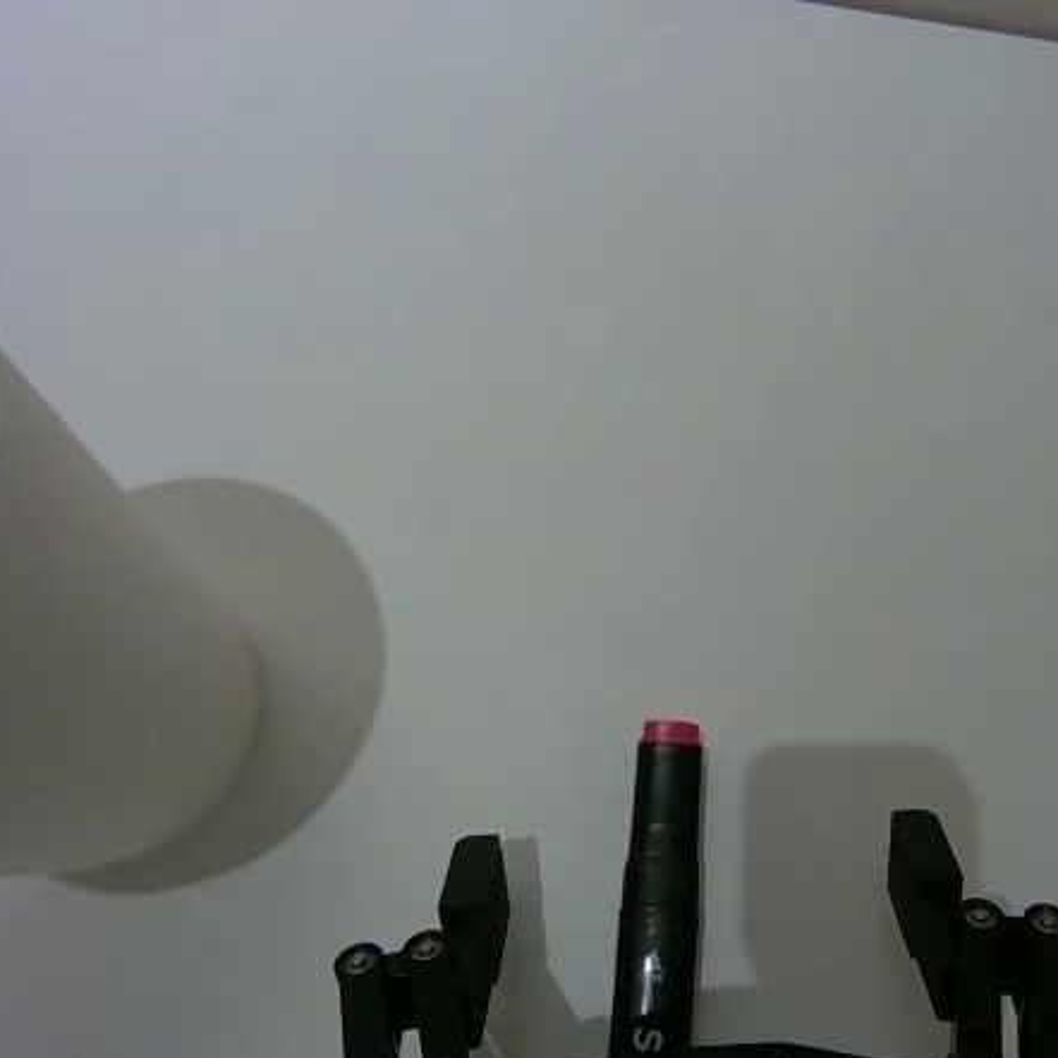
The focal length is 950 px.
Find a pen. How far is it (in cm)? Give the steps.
Pixel: (659, 896)
Endpoints: (622, 888), (701, 894)
Size in pixels = sqrt((701 - 622)^2 + (894 - 888)^2) = 79 px
True size ≈ 1.6 cm
Depth = focal length * true size / size in pixels = 950 * 1.6 / 79 = 19.2 cm
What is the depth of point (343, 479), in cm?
23.2
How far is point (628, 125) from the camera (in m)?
0.274
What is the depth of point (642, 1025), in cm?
17.9
